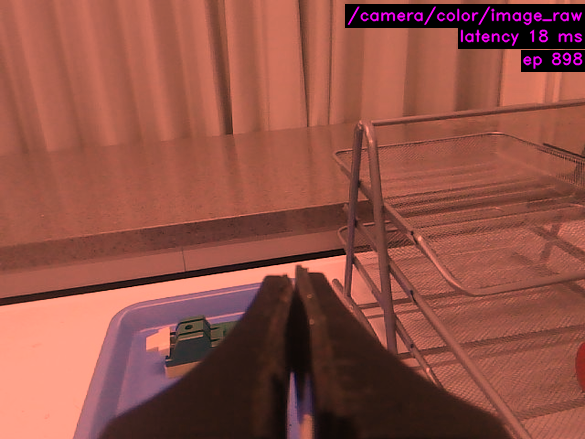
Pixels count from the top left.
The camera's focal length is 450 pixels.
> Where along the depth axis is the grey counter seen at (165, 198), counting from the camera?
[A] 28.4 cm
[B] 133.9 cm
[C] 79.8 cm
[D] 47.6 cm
[C] 79.8 cm
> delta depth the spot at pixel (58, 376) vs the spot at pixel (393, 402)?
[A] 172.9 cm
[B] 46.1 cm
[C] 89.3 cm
[B] 46.1 cm
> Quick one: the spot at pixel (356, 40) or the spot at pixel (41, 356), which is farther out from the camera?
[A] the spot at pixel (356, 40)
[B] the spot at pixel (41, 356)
[A] the spot at pixel (356, 40)
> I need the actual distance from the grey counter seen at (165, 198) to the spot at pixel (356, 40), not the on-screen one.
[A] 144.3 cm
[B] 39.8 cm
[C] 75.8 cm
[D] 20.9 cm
[C] 75.8 cm
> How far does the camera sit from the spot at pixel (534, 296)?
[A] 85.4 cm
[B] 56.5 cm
[B] 56.5 cm
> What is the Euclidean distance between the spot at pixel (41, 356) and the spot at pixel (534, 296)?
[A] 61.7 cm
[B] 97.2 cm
[A] 61.7 cm
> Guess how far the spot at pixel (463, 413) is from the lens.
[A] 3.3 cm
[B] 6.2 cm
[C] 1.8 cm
[B] 6.2 cm
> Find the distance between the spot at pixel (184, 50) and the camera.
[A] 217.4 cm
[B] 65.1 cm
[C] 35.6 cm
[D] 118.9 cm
[D] 118.9 cm
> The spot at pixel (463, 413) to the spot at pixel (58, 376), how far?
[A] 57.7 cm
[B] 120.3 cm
[A] 57.7 cm
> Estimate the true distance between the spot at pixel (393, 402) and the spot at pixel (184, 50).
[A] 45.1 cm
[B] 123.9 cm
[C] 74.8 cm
[B] 123.9 cm
